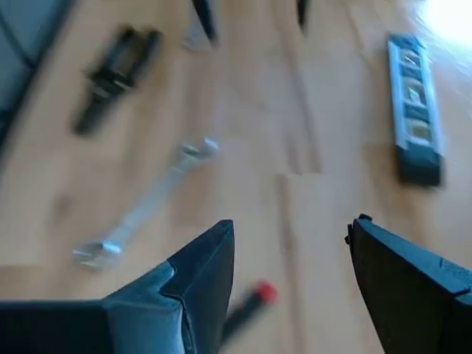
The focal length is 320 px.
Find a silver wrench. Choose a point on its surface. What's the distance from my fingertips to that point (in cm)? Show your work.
Where the fingertips would meet: pixel (295, 231), depth ≈ 10.9 cm
Silver wrench: pixel (97, 254), depth ≈ 23.0 cm
Ahead = object depth − fingertip depth = 23.0 − 10.9 = 12.1 cm
Right of the fingertips ≈ -13.2 cm
Down from the fingertips ≈ 3.7 cm
Straight-line distance = √(ahead² + right² + down²) = √(12.1² + (-13.2)² + 3.7²) = 18.3 cm
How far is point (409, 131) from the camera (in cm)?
30.5
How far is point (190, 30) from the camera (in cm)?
38.7
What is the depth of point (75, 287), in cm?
21.7
